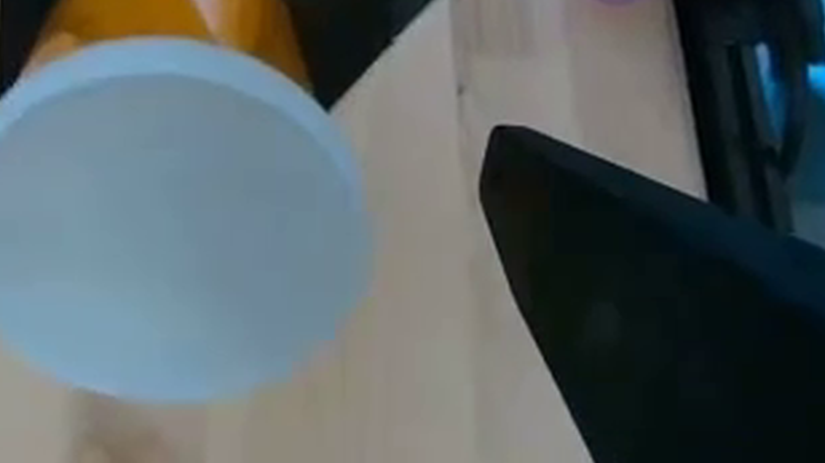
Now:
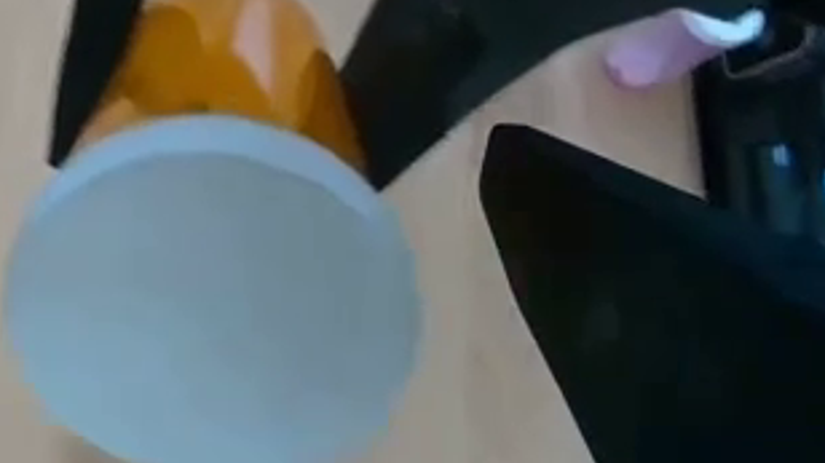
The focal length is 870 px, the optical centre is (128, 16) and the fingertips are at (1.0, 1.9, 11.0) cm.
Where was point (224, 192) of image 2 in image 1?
[167, 115]
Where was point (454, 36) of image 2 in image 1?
out of view
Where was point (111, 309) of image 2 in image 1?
[57, 248]
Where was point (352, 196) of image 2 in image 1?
[298, 113]
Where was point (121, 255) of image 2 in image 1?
[59, 191]
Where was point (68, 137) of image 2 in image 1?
[12, 74]
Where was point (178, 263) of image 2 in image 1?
[116, 194]
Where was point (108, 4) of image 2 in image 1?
out of view
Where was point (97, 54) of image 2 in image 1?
out of view
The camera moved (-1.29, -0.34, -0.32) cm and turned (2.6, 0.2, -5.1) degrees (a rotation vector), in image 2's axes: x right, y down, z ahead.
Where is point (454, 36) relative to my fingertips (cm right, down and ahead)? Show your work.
In image 1: out of view, so can't triangulate
Depth by eye ≈ 13.6 cm
Right of the camera = (x − centre x) × depth / focal length = (454 − 128) × 13.6 / 870 = 5.1 cm
Down from the camera = (y − centre y) × depth / focal length = (36 − 16) × 13.6 / 870 = 0.3 cm
From the fingertips = (right, down, depth) − fingertips = (5.1, 0.3, 13.6) − (1.0, 1.9, 11.0) = (4.1, -1.6, 2.6) cm
Between the fingers? no
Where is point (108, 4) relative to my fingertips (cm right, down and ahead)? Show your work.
In image 1: out of view, so can't triangulate
Depth by eye ≈ 13.4 cm
Right of the camera = (x − centre x) × depth / focal length = (108 − 128) × 13.4 / 870 = -0.3 cm
Down from the camera = (y − centre y) × depth / focal length = (4 − 16) × 13.4 / 870 = -0.2 cm
From the fingertips = (right, down, depth) − fingertips = (-0.3, -0.2, 13.4) − (1.0, 1.9, 11.0) = (-1.3, -2.1, 2.4) cm
Between the fingers? no
